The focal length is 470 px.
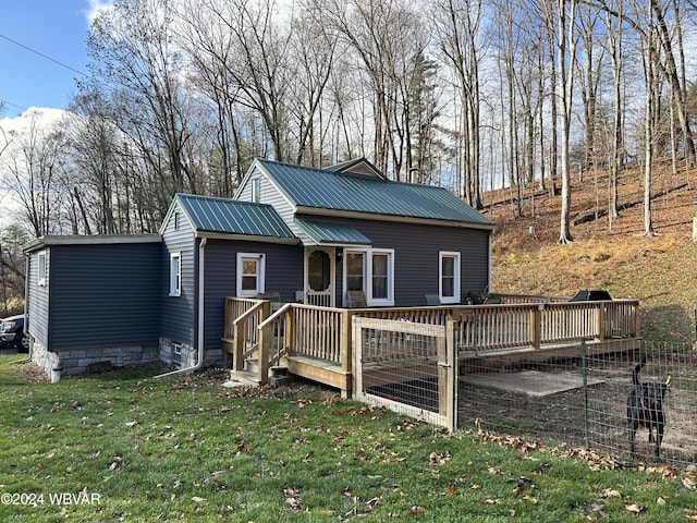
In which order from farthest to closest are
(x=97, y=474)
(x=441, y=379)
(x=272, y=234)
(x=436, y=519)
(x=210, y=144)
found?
(x=210, y=144) → (x=272, y=234) → (x=441, y=379) → (x=97, y=474) → (x=436, y=519)

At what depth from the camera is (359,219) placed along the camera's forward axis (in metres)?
12.9

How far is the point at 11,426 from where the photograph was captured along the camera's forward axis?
6.39 meters

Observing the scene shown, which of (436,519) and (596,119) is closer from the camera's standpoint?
(436,519)

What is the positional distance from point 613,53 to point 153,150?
2412 centimetres

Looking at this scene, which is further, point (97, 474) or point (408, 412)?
point (408, 412)

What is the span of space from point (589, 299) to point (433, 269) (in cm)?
426

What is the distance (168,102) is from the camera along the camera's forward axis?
23.7m

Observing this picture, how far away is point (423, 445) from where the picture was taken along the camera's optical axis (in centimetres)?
522

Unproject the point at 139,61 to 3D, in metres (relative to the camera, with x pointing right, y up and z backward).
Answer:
(-9.89, 9.48, -22.36)

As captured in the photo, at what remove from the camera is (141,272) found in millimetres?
12125

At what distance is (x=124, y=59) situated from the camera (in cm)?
2197

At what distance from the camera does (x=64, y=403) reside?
7.63m

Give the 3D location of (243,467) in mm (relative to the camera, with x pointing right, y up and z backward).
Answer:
(-1040, -2042, -4664)

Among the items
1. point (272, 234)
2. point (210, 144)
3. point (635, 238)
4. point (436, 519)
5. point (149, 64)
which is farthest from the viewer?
point (210, 144)

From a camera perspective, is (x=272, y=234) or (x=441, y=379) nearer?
(x=441, y=379)

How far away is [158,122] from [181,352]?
17.0m

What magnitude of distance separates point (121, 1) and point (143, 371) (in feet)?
60.5

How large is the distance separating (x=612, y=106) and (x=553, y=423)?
25059 millimetres

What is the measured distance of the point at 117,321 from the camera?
1166 centimetres

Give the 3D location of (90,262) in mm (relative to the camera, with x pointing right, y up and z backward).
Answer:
(-6195, -13, -11336)

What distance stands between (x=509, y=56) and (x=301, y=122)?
12.9 meters

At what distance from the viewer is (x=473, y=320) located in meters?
9.28
